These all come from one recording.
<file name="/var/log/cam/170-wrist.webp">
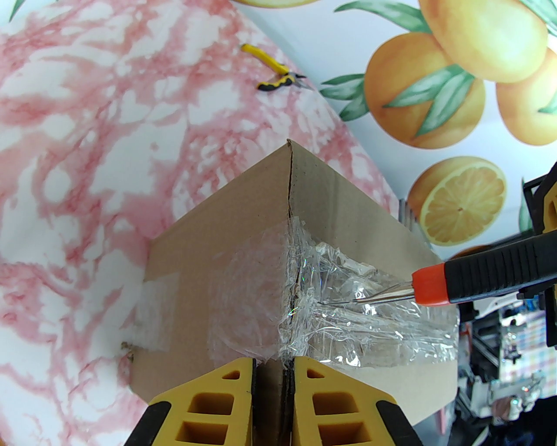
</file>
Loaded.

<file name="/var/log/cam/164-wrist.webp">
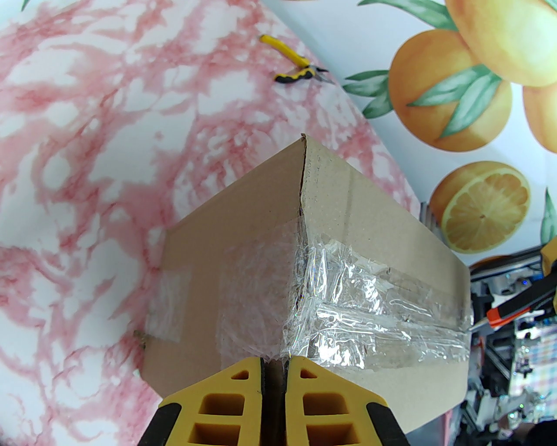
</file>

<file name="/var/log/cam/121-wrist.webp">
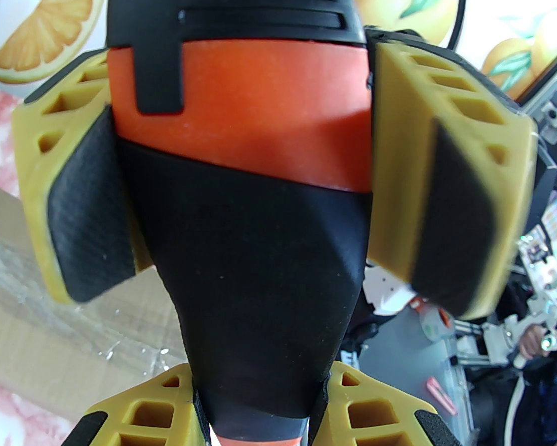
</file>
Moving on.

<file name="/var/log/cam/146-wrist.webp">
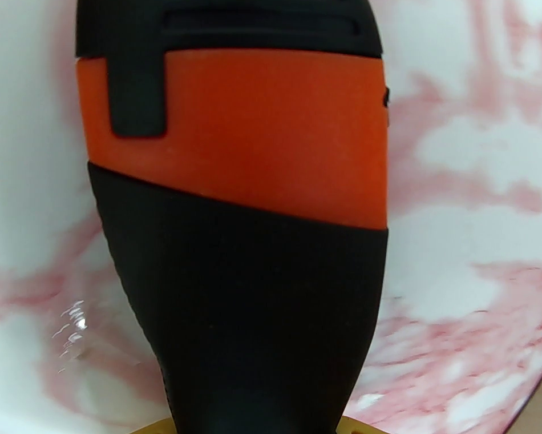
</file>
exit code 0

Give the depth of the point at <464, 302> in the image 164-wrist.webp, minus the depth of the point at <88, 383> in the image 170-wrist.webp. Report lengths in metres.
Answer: 0.066 m.
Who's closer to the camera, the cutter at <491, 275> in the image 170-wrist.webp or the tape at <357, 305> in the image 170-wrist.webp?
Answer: The cutter.
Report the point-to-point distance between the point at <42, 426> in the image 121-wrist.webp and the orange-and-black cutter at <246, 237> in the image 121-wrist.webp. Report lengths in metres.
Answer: Roughly 0.366 m.
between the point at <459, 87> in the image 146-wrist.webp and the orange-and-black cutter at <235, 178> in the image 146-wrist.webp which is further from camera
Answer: The point at <459, 87> in the image 146-wrist.webp.
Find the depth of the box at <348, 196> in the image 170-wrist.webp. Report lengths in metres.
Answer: Roughly 0.132 m.
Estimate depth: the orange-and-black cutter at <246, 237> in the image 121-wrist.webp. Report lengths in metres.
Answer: Roughly 0.052 m.
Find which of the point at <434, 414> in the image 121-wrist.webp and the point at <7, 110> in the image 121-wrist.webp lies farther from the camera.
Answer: The point at <7, 110> in the image 121-wrist.webp.
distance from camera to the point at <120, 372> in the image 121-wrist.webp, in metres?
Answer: Roughly 0.193 m.
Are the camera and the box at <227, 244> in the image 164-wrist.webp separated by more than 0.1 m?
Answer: Yes.
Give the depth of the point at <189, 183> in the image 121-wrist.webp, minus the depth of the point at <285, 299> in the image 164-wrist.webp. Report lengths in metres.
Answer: -0.044 m.
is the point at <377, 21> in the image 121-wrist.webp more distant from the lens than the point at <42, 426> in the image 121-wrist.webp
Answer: Yes.
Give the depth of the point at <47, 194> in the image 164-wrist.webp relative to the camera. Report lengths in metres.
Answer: Roughly 0.174 m.
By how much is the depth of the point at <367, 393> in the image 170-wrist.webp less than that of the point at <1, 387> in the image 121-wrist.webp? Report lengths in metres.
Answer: 0.157 m.
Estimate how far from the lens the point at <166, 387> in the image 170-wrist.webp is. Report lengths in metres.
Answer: Roughly 0.135 m.
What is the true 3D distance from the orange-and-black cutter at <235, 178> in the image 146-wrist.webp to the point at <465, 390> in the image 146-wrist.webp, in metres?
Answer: Roughly 0.111 m.
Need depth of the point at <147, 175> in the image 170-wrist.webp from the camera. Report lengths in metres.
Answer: Roughly 0.244 m.
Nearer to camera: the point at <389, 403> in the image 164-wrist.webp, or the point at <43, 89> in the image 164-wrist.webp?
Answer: The point at <389, 403> in the image 164-wrist.webp.
